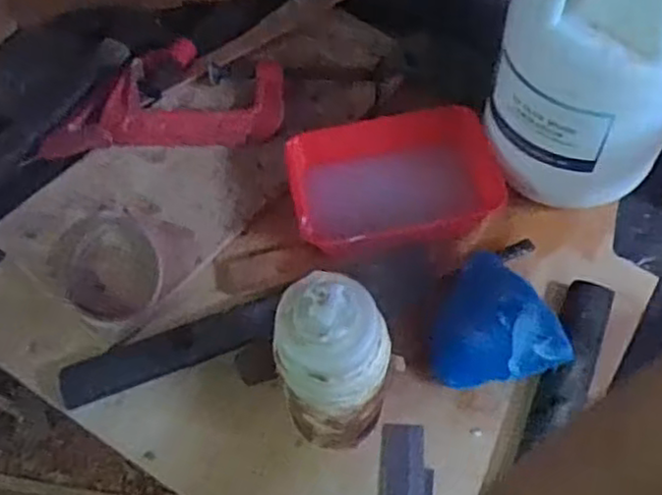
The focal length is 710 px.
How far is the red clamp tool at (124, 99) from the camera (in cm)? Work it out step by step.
Opposite edges: (46, 136), (283, 120)
Real size parallel to the image plane ≈ 22.7 cm
Size in pixels = √((283 - 46)² + (136 - 120)²) = 238 px
Distance = focal length · real size / size in pixels = 710 · 22.7 / 238 = 67.7 cm
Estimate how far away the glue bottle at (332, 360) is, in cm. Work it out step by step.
Opposite edges: (329, 271), (329, 448)
Real size parallel to the image plane ≈ 11.3 cm
Size in pixels = 448 - 271 = 177 px
Distance = focal length · real size / size in pixels = 710 · 11.3 / 177 = 45.3 cm
